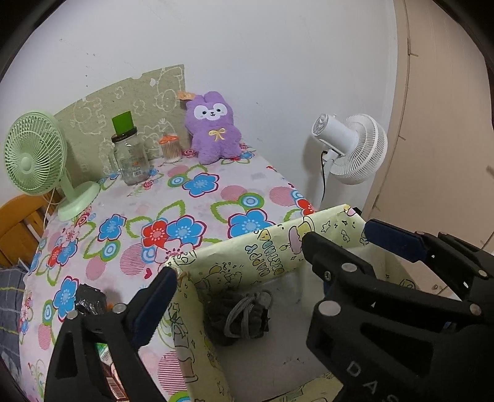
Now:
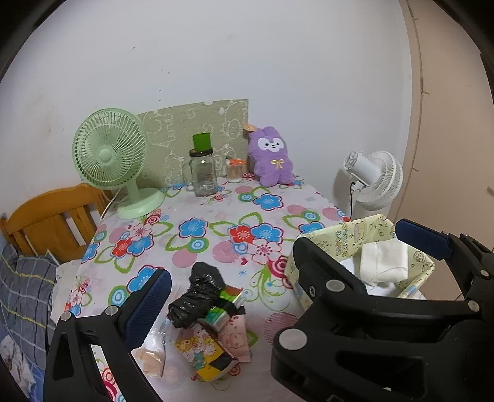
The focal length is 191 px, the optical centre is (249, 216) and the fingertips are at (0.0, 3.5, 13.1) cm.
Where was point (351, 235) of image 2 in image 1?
[284, 245]
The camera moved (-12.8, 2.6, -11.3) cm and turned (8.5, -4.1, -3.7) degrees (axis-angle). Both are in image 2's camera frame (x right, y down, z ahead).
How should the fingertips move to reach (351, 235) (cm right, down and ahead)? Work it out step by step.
In image 1: (284, 245)
Lens distortion: too large to triangulate
Depth by eye ≈ 28.7 cm
Right of the camera ≈ 17.3 cm
Down from the camera ≈ 3.2 cm
From the fingertips = (right, down, depth) − fingertips = (17.3, 3.2, 28.7) − (0.0, 3.5, 13.1) = (17.3, -0.3, 15.6) cm
Is that point where the fingertips would close? no
